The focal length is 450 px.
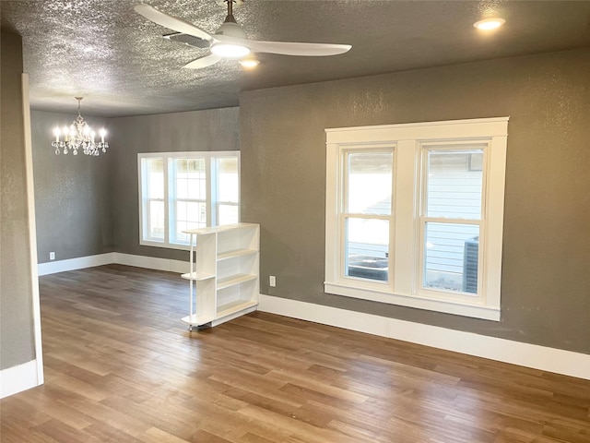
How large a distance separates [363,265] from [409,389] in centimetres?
159

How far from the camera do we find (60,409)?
3094mm

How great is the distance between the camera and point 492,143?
3871 mm

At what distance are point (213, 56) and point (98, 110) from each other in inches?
208

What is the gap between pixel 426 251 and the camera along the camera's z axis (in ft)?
14.3

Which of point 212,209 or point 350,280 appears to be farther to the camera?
point 212,209

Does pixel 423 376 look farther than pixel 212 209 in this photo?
No

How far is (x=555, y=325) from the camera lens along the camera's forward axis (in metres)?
3.70

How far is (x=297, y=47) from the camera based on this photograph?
8.16 feet

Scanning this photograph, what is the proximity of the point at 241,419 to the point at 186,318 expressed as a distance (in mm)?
1983

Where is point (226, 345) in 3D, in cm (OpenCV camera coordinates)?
(-66, 118, 430)

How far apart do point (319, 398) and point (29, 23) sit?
3.23 m

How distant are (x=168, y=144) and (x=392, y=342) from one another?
5.03 metres

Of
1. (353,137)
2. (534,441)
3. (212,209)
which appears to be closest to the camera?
(534,441)

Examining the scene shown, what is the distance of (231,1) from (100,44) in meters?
1.54

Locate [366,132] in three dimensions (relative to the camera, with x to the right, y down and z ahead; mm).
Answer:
(716, -891, 4508)

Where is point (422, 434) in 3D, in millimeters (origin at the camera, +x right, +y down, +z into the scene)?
(798, 1329, 2814)

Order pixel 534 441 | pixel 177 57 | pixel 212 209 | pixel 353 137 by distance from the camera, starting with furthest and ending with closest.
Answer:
1. pixel 212 209
2. pixel 353 137
3. pixel 177 57
4. pixel 534 441

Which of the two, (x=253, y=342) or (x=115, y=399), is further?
(x=253, y=342)

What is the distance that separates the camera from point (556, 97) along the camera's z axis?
359 centimetres

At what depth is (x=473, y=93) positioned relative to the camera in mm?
3936

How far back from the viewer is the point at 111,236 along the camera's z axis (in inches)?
328

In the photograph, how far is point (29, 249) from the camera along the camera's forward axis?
3.30 m
